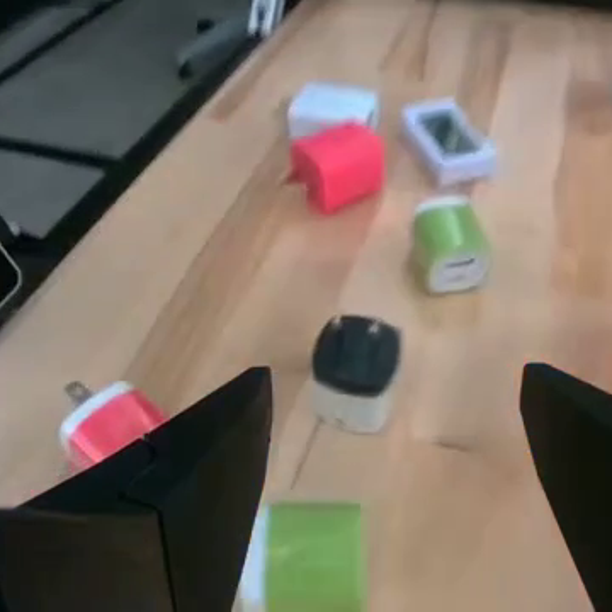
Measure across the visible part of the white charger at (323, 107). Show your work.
Physical size ≈ 5.5 cm
Opposite edges: (288, 112), (379, 100)
Apparent size = √((379 − 288)² + (112 − 100)²) = 92 px
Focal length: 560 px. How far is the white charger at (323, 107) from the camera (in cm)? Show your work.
Distance = focal length × physical size ÷ apparent size = 560 × 5.5 ÷ 92 = 33.5 cm
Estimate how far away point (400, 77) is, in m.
0.393
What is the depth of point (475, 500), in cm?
19.6
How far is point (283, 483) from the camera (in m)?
0.200
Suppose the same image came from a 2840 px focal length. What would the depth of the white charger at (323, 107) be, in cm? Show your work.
Distance = focal length × physical size ÷ apparent size = 2840 × 5.5 ÷ 92 = 169.8 cm
